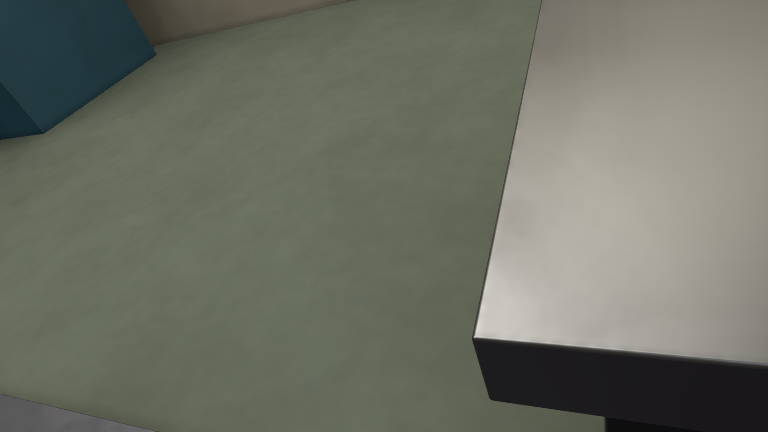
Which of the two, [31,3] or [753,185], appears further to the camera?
[31,3]

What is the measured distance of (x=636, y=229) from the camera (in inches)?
8.41

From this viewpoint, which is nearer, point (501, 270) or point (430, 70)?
point (501, 270)

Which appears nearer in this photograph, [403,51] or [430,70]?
[430,70]

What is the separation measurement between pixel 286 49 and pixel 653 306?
2.494 metres

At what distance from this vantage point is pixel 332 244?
112.7 centimetres

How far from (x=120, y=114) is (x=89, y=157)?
0.439 metres

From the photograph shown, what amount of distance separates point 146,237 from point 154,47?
8.389 ft

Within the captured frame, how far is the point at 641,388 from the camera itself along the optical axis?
0.183 metres

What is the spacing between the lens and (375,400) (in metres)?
0.785

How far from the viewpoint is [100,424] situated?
837mm

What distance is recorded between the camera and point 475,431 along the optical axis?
70.0 cm

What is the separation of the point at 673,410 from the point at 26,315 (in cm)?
153.6

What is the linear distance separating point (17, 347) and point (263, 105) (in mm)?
1160

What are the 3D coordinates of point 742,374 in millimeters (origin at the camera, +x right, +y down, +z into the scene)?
(121, 53, 161)

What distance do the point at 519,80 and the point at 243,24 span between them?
7.481 feet

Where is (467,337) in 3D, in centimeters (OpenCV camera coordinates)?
(14.4, 21.0, 82.5)

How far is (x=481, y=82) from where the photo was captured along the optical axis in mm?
1535

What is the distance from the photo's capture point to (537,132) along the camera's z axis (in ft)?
0.962

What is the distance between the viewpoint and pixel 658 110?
27.5 cm

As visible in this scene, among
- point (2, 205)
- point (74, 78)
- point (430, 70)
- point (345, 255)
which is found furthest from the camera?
point (74, 78)

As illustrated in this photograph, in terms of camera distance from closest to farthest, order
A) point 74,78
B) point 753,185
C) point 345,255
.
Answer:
point 753,185 < point 345,255 < point 74,78

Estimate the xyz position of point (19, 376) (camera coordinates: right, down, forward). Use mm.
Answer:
(-834, 367, 1093)
